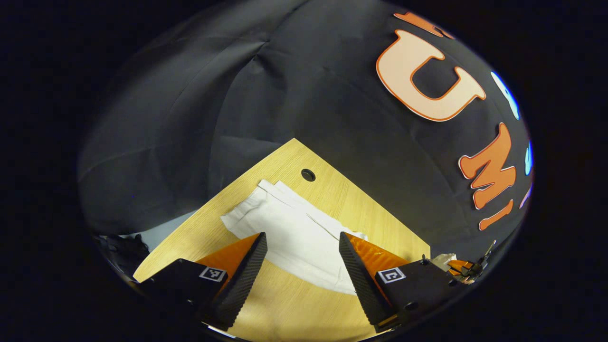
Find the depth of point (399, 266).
6.2 centimetres
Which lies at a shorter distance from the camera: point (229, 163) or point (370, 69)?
Point (370, 69)
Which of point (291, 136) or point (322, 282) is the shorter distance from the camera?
Point (322, 282)
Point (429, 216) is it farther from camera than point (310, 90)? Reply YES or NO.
YES
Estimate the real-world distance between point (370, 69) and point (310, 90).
20.5 centimetres
